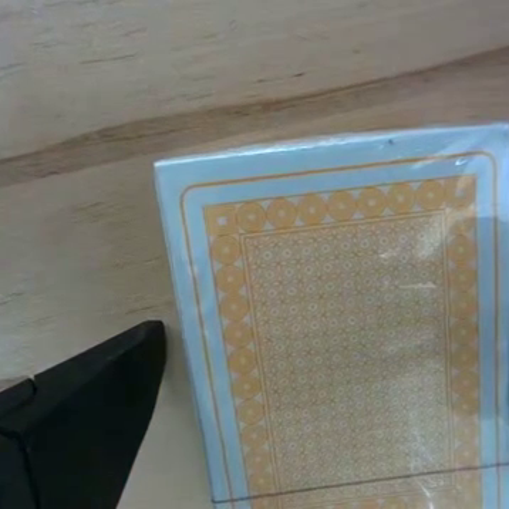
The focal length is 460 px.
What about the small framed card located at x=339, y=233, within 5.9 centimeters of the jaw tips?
yes
